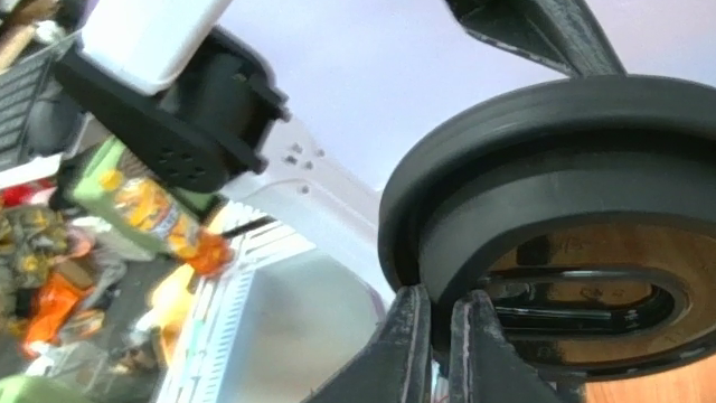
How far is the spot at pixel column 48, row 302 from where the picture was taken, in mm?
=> 3130 millimetres
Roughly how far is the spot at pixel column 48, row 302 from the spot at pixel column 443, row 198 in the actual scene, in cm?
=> 328.7 centimetres
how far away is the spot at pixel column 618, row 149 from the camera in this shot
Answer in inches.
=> 4.7 inches
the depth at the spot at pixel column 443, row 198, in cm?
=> 13.3 centimetres
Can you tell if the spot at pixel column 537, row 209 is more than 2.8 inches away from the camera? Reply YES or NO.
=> YES
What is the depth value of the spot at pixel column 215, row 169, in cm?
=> 48.0 centimetres
